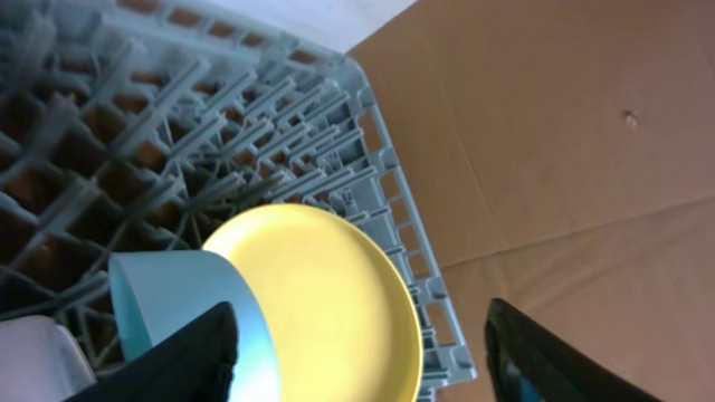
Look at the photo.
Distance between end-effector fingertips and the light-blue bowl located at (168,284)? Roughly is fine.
10 cm
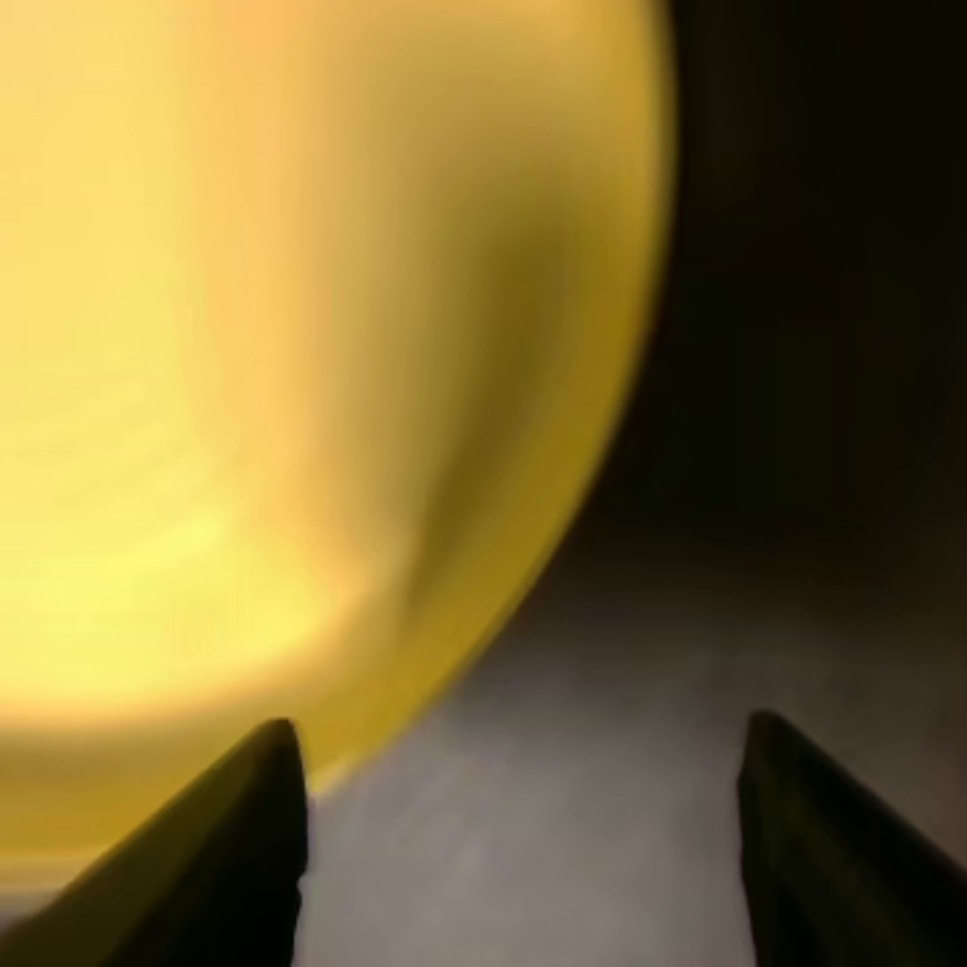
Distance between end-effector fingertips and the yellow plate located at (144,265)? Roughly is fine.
9 cm
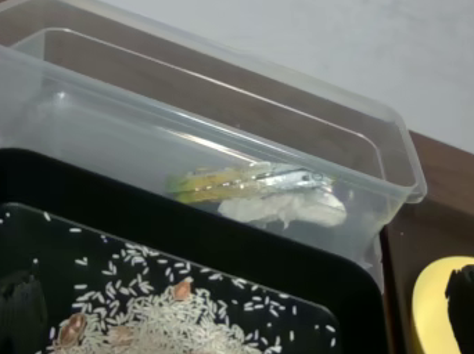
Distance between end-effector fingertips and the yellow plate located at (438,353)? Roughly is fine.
27 cm
